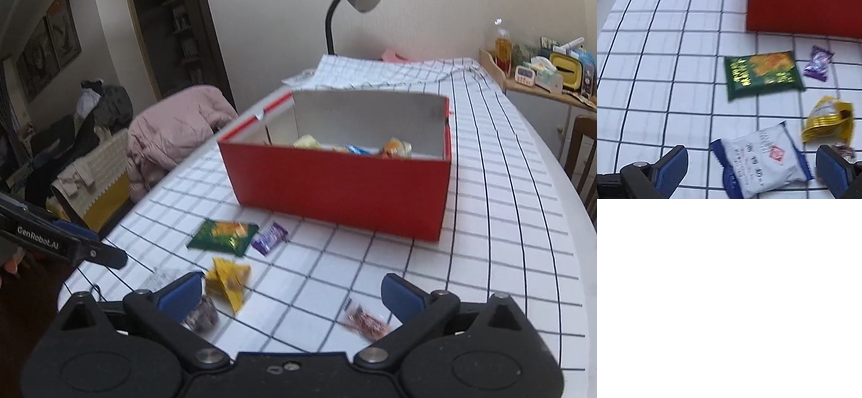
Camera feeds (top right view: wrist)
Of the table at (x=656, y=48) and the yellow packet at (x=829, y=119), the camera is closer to the yellow packet.
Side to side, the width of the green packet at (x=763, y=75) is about 1.8 inches.
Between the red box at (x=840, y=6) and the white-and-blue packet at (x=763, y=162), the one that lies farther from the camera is the red box.
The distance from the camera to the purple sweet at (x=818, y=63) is 12.1 inches.
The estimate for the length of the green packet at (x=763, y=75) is 3.3 inches.
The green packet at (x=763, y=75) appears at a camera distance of 11.3 inches.
